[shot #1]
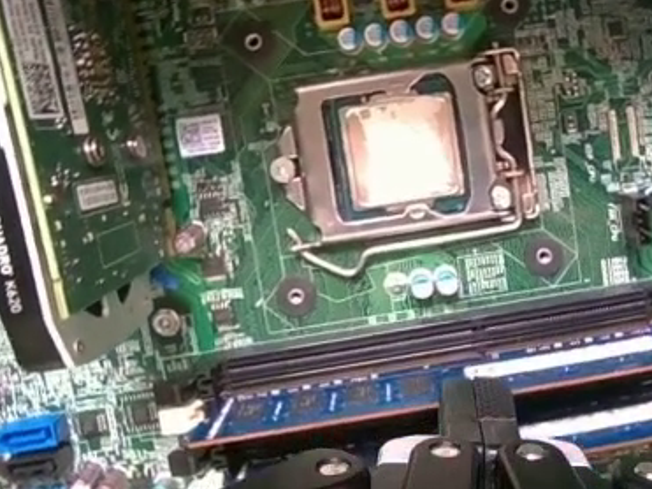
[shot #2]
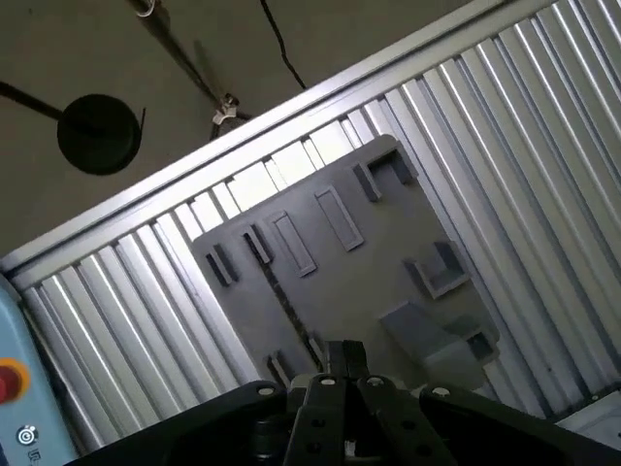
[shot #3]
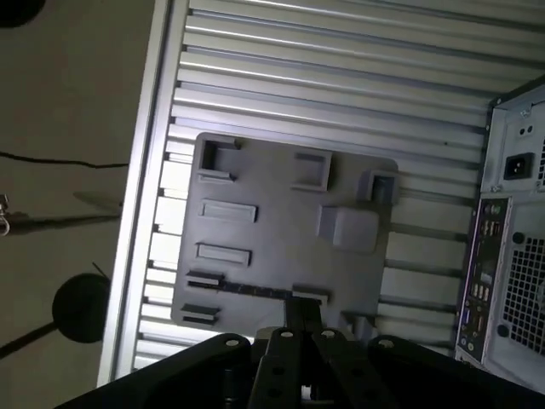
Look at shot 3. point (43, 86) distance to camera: 117 centimetres
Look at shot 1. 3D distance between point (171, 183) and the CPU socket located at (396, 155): 7 centimetres
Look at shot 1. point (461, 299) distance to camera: 21 centimetres
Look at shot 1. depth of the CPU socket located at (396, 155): 20 centimetres
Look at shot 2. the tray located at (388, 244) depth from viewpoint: 34 centimetres
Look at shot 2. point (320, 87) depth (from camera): 35 centimetres
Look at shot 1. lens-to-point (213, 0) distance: 20 centimetres
